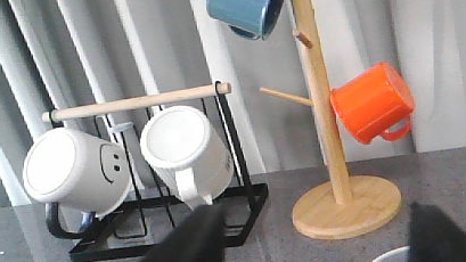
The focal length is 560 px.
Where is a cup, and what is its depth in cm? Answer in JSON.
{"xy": [75, 169], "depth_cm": 63.3}
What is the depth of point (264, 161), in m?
0.848
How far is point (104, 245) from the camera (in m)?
0.715
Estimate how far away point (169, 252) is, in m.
0.089
